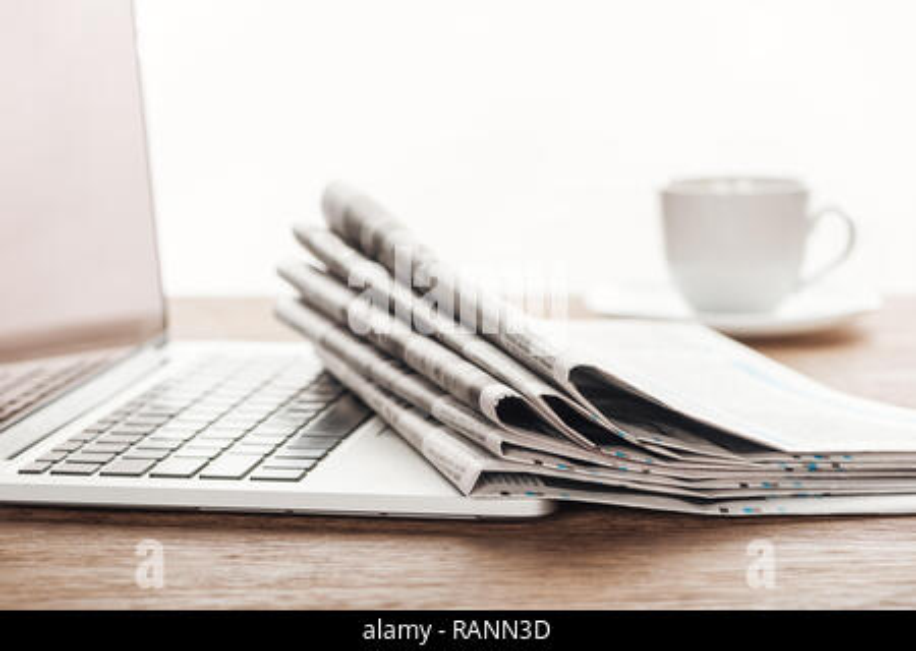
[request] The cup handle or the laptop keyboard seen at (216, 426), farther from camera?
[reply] the cup handle
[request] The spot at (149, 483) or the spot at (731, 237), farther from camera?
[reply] the spot at (731, 237)
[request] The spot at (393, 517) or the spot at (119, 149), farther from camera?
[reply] the spot at (119, 149)
